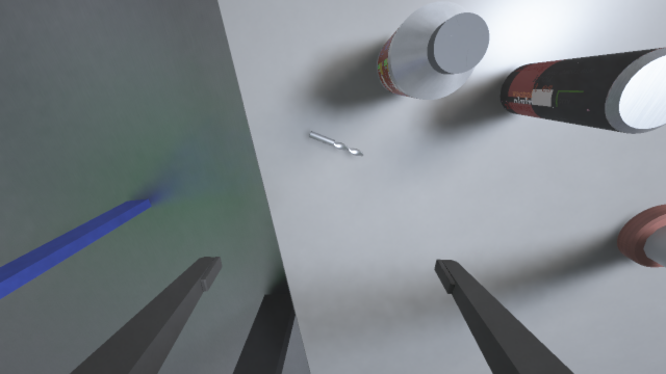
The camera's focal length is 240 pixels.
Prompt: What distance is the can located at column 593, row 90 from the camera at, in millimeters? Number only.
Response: 171

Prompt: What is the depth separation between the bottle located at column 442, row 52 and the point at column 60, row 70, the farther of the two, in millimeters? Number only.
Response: 769

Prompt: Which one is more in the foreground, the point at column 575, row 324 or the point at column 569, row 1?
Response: point at column 569, row 1

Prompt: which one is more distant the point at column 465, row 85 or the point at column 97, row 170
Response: point at column 97, row 170

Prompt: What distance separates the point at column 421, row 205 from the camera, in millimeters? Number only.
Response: 342

